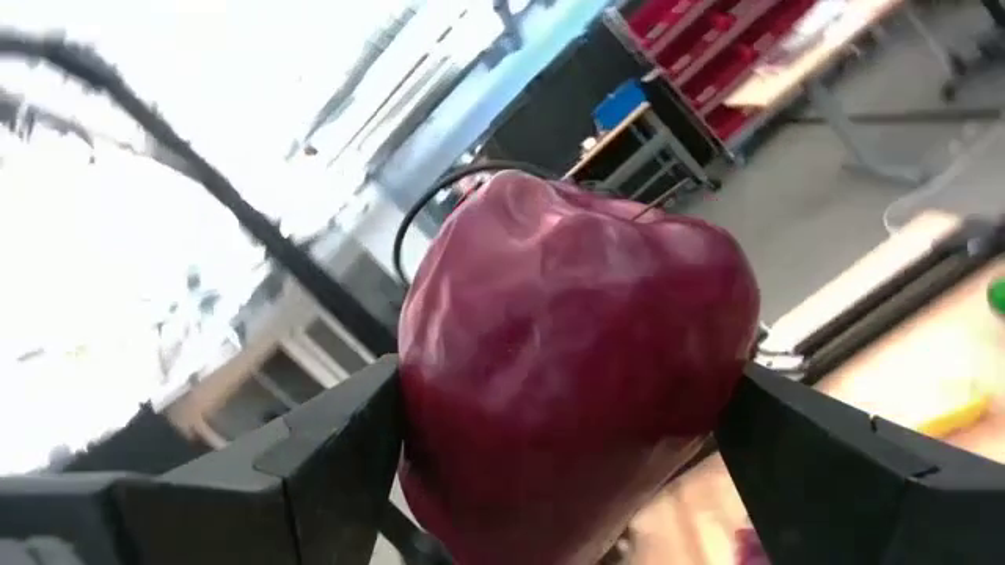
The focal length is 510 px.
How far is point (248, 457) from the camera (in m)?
0.062
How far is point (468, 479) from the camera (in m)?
0.088
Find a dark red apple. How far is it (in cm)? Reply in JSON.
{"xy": [577, 331], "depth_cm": 7.7}
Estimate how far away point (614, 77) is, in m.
4.298
